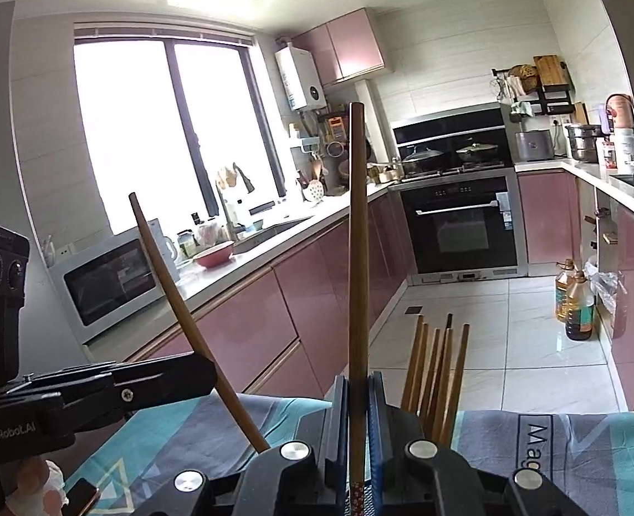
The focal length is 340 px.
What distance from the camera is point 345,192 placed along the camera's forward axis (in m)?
2.593

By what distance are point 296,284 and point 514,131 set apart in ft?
6.641

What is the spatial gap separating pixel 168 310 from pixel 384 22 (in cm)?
275.1

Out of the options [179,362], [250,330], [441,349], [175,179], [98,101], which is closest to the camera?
[179,362]

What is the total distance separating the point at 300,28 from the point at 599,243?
257.4cm

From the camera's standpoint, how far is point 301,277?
139.5cm

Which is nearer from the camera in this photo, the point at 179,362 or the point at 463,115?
the point at 179,362

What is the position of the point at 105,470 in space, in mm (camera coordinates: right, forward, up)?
(-361, 397, -324)

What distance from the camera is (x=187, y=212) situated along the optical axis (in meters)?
1.753

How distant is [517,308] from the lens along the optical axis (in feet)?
5.667

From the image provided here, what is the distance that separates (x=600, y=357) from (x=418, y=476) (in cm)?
165.6

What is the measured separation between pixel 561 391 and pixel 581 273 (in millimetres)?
574

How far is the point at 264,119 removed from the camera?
235.9 cm

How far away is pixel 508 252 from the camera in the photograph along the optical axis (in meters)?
2.045

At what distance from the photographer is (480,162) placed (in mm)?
2072

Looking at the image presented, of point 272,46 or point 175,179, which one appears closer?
point 175,179

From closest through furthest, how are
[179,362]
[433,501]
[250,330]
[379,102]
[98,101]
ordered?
[433,501], [179,362], [250,330], [98,101], [379,102]

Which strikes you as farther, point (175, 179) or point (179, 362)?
point (175, 179)

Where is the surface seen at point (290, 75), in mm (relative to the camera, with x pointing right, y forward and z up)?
(-229, 2310, 1384)

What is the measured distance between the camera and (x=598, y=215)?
113.3 centimetres

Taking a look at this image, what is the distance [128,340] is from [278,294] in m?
0.614

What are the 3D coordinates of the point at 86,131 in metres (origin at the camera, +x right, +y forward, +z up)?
(-1.082, 1.242, 0.621)

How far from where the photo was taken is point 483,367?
4.539 feet
